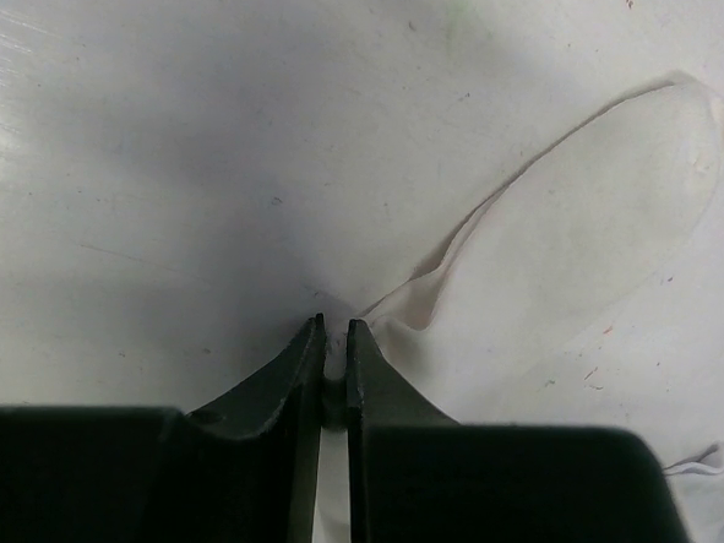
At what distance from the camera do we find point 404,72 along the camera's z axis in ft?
0.41

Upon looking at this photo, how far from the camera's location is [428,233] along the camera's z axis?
0.505ft

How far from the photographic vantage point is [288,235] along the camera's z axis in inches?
5.21

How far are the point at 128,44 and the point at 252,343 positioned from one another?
8.5 cm

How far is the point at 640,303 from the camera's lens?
23.4 cm

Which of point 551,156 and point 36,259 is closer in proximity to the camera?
point 36,259

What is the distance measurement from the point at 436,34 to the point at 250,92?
51 millimetres

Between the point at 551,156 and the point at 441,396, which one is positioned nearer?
the point at 551,156

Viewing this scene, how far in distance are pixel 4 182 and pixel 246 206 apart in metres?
0.05

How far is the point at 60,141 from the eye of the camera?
0.321 feet

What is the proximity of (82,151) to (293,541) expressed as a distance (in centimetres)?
8.8

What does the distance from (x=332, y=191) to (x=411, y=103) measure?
3.2 centimetres

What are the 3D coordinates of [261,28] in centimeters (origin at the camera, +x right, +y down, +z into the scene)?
(-2.2, -5.4, 10.5)

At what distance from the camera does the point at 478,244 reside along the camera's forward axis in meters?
0.16

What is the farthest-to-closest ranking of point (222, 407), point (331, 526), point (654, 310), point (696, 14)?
point (654, 310), point (331, 526), point (696, 14), point (222, 407)

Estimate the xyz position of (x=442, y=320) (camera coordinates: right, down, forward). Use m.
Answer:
(0.030, 0.018, 0.176)

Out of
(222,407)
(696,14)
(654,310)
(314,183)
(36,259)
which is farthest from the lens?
(654,310)

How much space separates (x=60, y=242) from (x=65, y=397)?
4.5 centimetres

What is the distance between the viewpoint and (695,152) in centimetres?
18.9

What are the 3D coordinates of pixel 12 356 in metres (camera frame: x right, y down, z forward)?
(-0.085, 0.021, 0.114)

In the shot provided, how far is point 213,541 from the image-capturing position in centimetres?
4.5

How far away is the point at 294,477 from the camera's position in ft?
0.25

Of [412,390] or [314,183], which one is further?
[314,183]
